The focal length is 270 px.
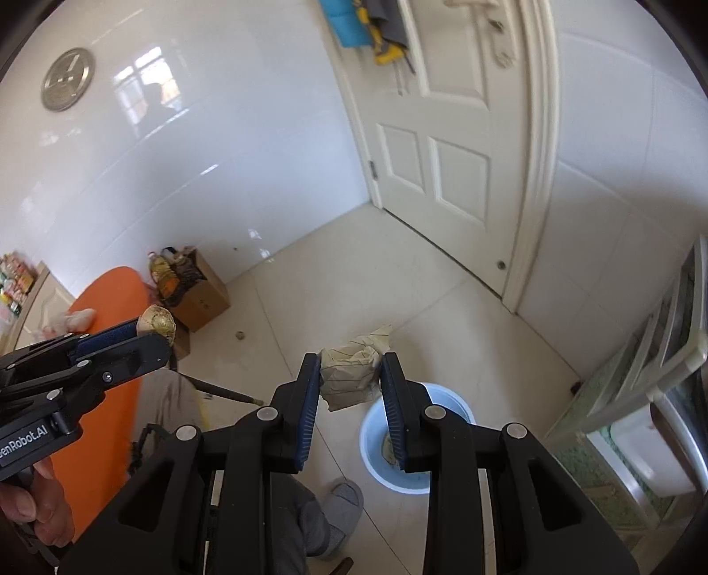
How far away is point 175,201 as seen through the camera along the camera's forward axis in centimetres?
102.3

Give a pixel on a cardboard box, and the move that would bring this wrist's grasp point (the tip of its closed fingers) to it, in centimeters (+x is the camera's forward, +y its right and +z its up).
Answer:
(202, 292), offset (100.8, -67.4, 3.3)

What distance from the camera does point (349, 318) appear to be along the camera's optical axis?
1.07 m

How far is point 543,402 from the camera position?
2.156 feet

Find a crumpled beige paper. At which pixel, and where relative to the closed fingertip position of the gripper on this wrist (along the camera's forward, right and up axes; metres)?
(351,376), offset (-0.013, 0.000, -0.001)

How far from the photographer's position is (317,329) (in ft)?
3.54

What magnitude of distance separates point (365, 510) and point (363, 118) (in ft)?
4.90

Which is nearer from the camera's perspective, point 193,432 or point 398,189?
point 193,432

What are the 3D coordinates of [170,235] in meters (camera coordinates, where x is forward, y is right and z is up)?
(1.103, -0.858, 0.271)

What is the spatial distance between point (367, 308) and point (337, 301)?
0.14 m

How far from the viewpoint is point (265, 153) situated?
110.8 cm

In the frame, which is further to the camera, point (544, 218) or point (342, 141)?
point (342, 141)

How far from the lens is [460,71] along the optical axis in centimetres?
49.4

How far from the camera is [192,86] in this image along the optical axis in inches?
29.19

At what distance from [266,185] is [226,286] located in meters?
0.58

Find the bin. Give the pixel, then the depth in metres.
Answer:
(377, 441), 0.617 metres

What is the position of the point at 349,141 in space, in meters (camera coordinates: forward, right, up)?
(1.258, 0.012, 0.774)

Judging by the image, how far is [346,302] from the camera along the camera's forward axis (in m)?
1.13

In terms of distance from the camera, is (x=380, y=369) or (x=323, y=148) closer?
(x=380, y=369)

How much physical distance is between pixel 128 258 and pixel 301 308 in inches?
36.81
